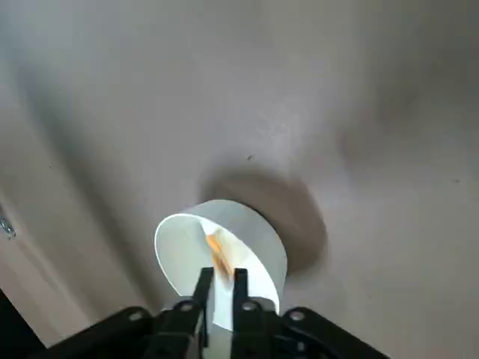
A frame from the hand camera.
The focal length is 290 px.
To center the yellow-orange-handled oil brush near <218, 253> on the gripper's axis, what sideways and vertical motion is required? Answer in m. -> Left: 0.012 m; down: 0.021 m.
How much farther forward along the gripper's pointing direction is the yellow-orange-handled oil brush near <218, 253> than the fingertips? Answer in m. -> 0.099 m.
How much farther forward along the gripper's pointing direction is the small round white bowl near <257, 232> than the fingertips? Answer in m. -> 0.057 m.
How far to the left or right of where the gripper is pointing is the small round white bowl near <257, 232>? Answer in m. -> Right: 0.021 m.
